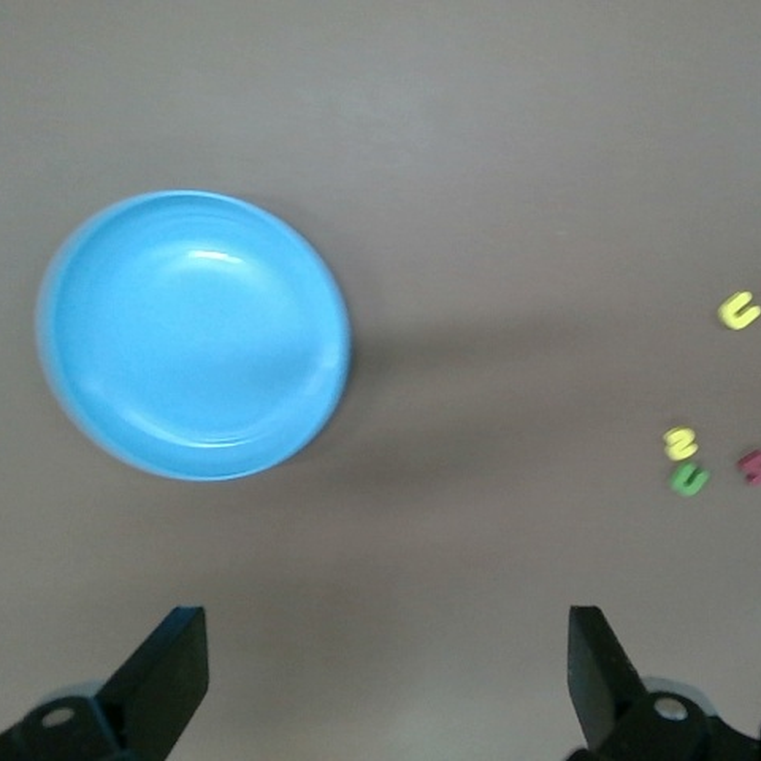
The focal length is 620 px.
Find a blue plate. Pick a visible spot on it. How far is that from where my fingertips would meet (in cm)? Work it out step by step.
Where the fingertips would meet: pixel (389, 619), depth ≈ 16.4 cm
Blue plate: pixel (192, 325), depth ≈ 42.6 cm
Forward = object depth - fingertip depth = 42.6 - 16.4 = 26.2 cm
Right of the fingertips ≈ -15.3 cm
Down from the fingertips ≈ -10.5 cm
Total distance = sqrt(forward^2 + right^2 + down^2) = sqrt(26.2^2 + (-15.3)^2 + (-10.5)^2) = 32.1 cm
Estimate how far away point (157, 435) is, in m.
0.44
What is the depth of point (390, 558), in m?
0.49
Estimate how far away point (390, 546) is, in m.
0.49
